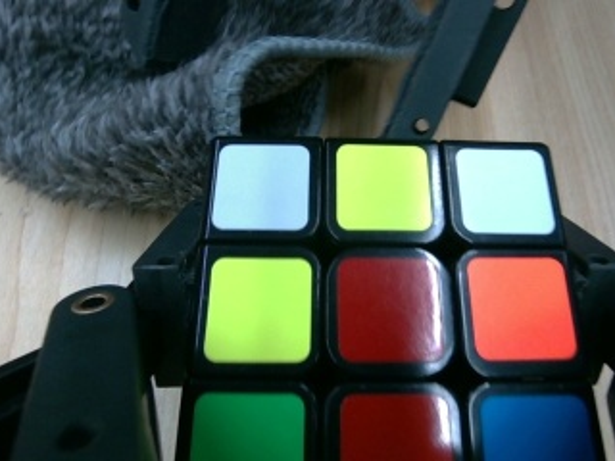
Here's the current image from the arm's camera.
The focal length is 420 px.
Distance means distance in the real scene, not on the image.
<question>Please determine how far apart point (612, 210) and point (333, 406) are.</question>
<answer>5.0 in.</answer>
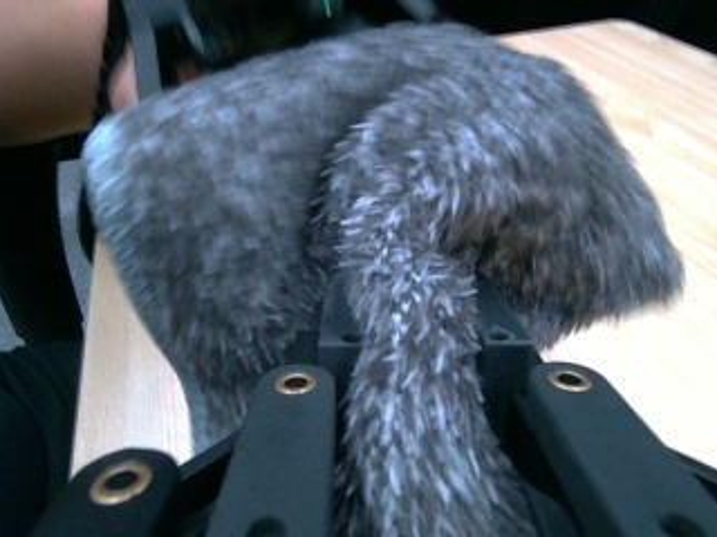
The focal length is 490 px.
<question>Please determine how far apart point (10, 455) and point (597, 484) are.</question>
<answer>11.5 in.</answer>
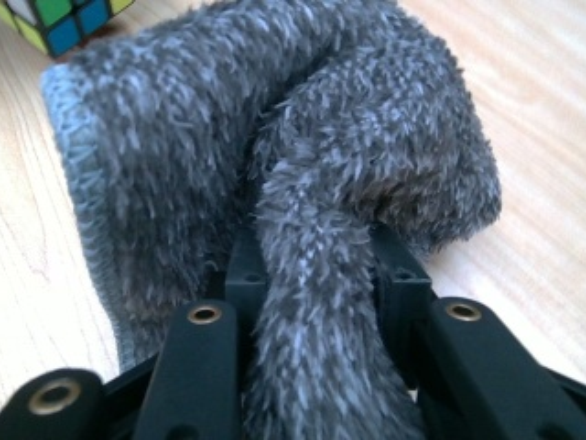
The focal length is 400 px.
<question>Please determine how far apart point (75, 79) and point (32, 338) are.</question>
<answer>4.1 in.</answer>
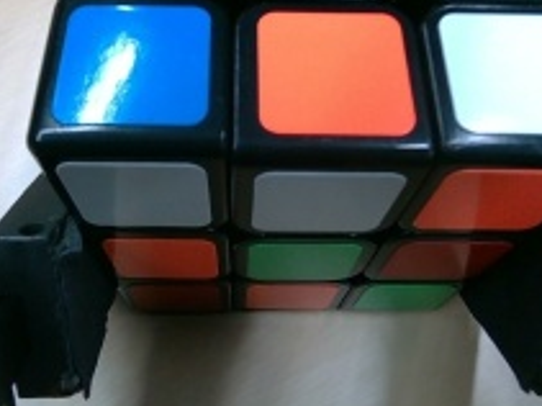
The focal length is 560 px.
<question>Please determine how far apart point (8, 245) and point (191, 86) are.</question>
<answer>1.1 in.</answer>
